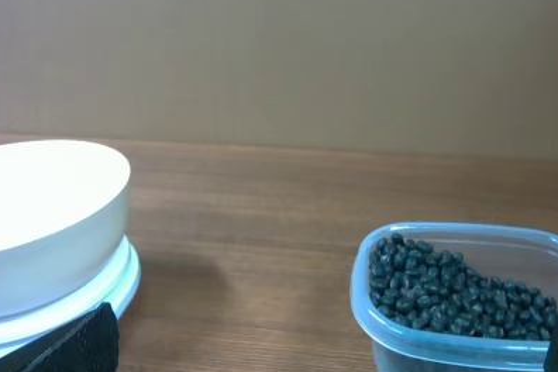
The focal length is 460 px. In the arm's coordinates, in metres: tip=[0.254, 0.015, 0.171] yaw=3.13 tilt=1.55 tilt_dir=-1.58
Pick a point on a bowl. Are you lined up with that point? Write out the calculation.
Bowl: at (11, 209)
Spot straight below the gripper: below the image
Offset right in the image ~ -0.269 m
Offset up in the image ~ 0.247 m
Image right, in the arm's axes = (cos(yaw), sin(yaw)) = (cos(3.13), sin(3.13)) = (-1.000, 0.012)
Image up, in the arm's axes = (-sin(yaw), cos(yaw)) = (-0.012, -1.000)
Move = offset right * image right + offset up * image up = -0.269 * (-1.000, 0.012) + 0.247 * (-0.012, -1.000) = (0.266, -0.250) m
Goal = tip + move = (0.254, 0.015) + (0.266, -0.250) = (0.520, -0.235) m
Length of the move = sqrt(0.266**2 + (-0.250)**2) = 0.365 m
Lined up (within 0.02 m)? 0.365 >= 0.02, so no
